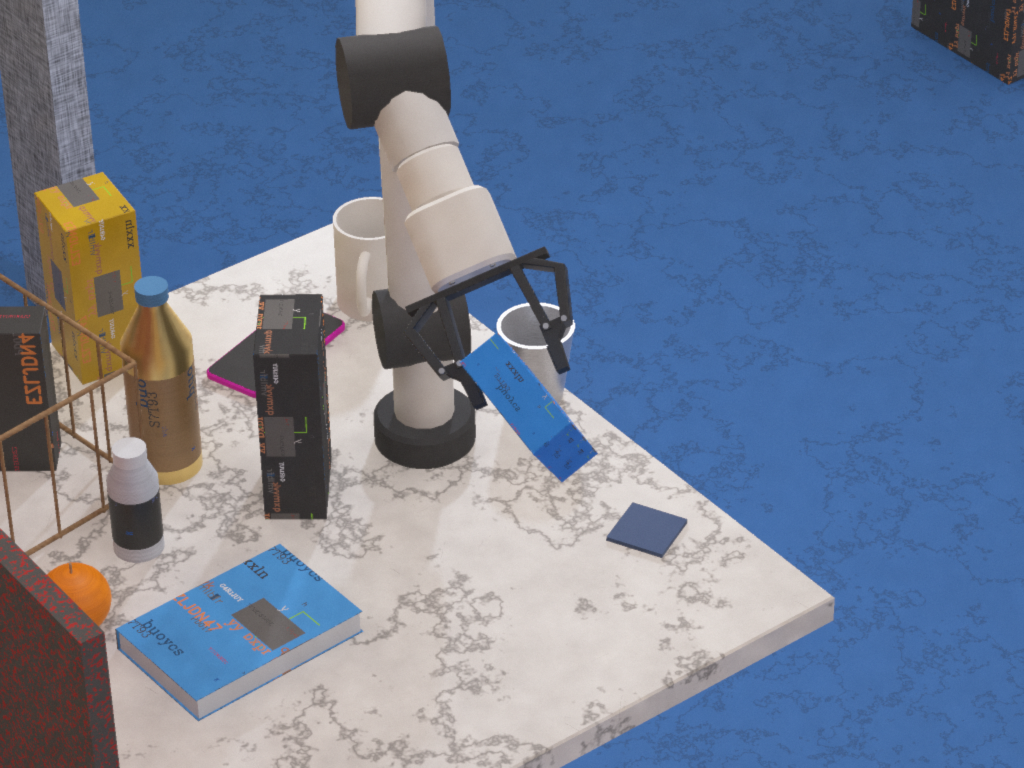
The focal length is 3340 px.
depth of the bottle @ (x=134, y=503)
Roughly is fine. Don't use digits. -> ten feet
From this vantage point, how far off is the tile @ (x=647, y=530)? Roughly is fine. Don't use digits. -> ten feet
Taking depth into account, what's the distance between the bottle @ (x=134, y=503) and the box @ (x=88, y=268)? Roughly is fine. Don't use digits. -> one foot
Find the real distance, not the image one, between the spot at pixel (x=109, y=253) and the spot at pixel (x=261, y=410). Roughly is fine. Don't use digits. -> one foot
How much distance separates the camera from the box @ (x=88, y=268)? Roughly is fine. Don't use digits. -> ten feet
